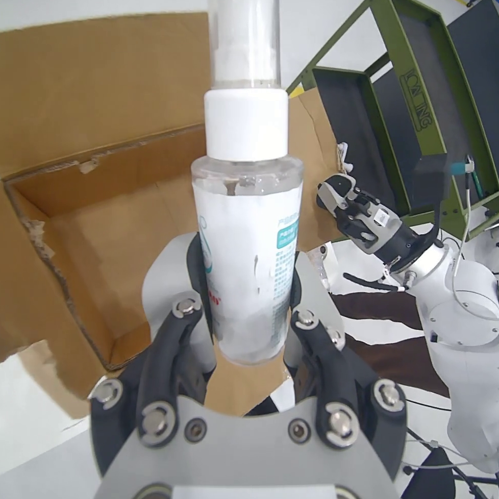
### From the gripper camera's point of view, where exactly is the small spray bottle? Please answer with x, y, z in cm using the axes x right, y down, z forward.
(0.0, -2.4, 7.7)

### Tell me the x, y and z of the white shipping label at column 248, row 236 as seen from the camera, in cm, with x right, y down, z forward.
(0.0, -0.8, 8.7)

